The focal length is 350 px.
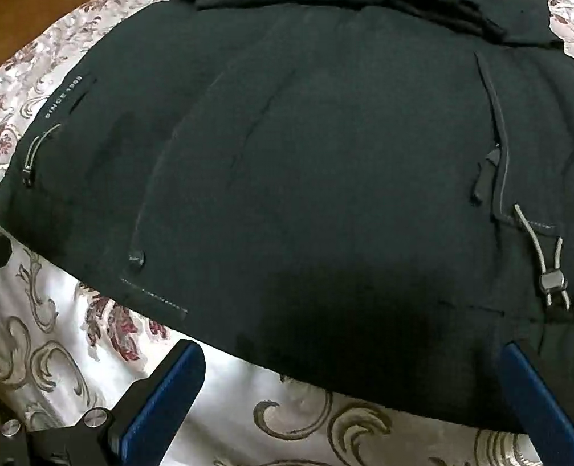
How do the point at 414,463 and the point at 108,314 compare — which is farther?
the point at 108,314

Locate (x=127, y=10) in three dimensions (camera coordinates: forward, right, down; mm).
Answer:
(886, -551, -709)

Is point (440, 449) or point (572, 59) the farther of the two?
point (572, 59)

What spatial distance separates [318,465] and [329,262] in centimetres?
10.4

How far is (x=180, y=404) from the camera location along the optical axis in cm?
9.3

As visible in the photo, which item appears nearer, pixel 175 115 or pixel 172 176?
pixel 172 176

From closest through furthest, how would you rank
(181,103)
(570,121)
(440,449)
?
1. (440,449)
2. (570,121)
3. (181,103)

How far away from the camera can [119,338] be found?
192 millimetres

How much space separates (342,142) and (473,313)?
0.107 meters

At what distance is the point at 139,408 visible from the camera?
2.93 inches

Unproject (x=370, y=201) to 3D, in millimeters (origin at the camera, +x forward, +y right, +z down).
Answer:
(156, 38, -15)

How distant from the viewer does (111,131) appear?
232 millimetres

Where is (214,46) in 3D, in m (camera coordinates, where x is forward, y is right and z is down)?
(0.266, -0.068, -0.158)

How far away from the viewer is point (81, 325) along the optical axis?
0.675 feet

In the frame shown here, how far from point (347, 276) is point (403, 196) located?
4.5 cm

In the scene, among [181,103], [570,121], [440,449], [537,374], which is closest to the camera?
[537,374]

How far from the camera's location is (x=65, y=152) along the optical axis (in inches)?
9.50

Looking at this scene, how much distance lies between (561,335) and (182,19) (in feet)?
1.412

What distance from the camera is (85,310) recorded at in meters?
0.209

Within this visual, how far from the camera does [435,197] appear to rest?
149 mm

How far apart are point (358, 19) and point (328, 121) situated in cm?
15.8

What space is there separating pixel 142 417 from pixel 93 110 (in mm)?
266

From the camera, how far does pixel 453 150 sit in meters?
0.160
